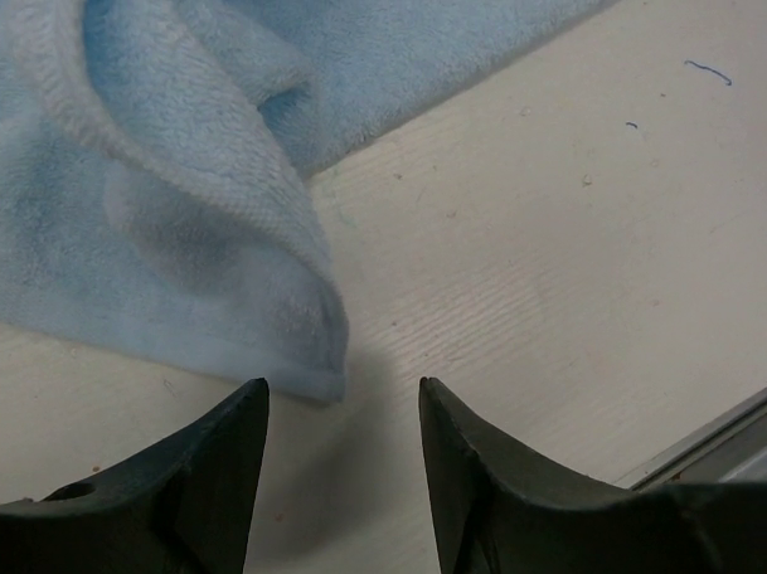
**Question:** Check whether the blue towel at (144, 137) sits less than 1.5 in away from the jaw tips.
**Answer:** No.

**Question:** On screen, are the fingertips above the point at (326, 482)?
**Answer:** Yes.

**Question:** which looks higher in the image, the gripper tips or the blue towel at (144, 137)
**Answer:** The blue towel at (144, 137).

